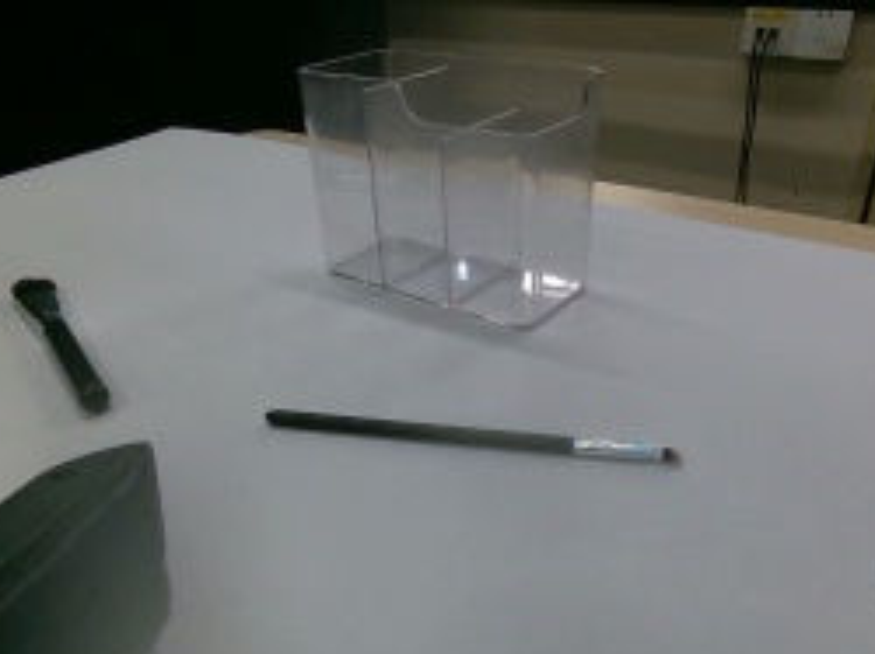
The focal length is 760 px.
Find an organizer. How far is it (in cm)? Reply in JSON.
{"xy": [449, 134], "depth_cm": 30.8}
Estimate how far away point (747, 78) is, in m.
1.349
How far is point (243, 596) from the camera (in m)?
0.215
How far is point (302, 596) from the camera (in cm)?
21.4
